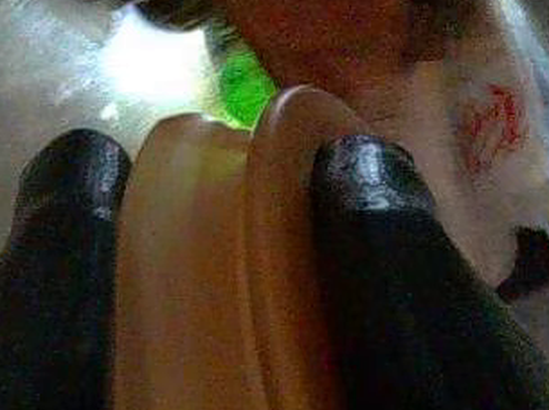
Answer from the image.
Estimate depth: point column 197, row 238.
Approx. 7.6 centimeters.
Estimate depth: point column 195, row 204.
Approx. 8.0 centimeters.
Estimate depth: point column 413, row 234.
Approx. 7.5 centimeters.
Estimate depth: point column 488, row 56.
Approx. 30.6 centimeters.
